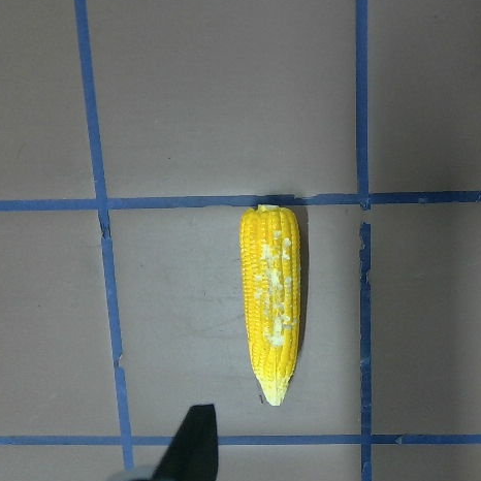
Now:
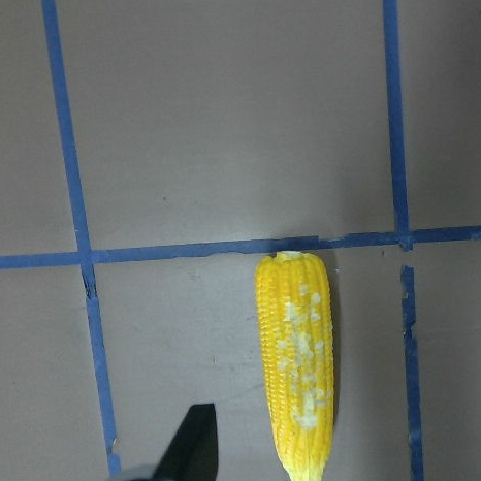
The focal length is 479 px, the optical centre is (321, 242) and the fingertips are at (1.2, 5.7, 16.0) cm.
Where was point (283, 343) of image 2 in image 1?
[259, 277]
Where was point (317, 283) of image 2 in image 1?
[288, 230]
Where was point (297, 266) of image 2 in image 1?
[273, 216]
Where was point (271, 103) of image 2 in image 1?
[260, 84]
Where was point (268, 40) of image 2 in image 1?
[259, 31]
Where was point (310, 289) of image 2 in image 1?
[282, 235]
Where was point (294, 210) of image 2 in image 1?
[275, 172]
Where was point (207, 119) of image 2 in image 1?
[207, 94]
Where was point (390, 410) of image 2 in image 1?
[346, 339]
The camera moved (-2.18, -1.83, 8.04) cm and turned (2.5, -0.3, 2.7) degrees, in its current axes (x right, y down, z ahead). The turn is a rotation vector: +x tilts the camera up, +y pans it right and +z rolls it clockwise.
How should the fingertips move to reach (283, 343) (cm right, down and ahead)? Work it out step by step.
Same point in image 1: (259, 277)
Lens distortion: small
With the camera's turn undone = (259, 277) rotated by (-2.5, 0.3, -2.7) degrees = (264, 301)
Shift in y = 301 - 343 = -42 px
Pixels from centre = 301 - 242 = 59 px
Depth = (focal length * move down - pixels from centre * move ahead) / shift = (479 * (-1.83) - 59 * 8.04) / (-42) = (-876.57 - 474.36) / (-42) = -1350.93 / (-42) = 32.2 cm
Right of the camera = (x - centre x) * depth / focal length = (283 - 321) * 32.2 / 479 = -2.6 cm
Down from the camera = (y - centre y) * depth / focal length = (343 - 242) * 32.2 / 479 = 6.8 cm
From the fingertips = (right, down, depth) - fingertips = (-2.6, 6.8, 32.2) - (1.2, 5.7, 16.0) = (-3.8, 1.1, 16.2) cm
Would closing now pinch that exact spot? no
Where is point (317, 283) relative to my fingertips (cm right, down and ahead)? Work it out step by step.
Same point in image 1: (288, 230)
Lens distortion: small
With the camera's turn undone = (288, 230) rotated by (-2.5, 0.3, -2.7) degrees = (290, 252)
Shift in y = 252 - 283 = -31 px
Pixels from centre = 252 - 242 = 10 px
Depth = (focal length * move down - pixels from centre * move ahead) / shift = (479 * (-1.83) - 10 * 8.04) / (-31) = (-876.57 - 80.4) / (-31) = -956.97 / (-31) = 30.9 cm
Right of the camera = (x - centre x) * depth / focal length = (317 - 321) * 30.9 / 479 = -0.3 cm
Down from the camera = (y - centre y) * depth / focal length = (283 - 242) * 30.9 / 479 = 2.6 cm
From the fingertips = (right, down, depth) - fingertips = (-0.3, 2.6, 30.9) - (1.2, 5.7, 16.0) = (-1.5, -3.1, 14.9) cm
Would closing now pinch that exact spot? no
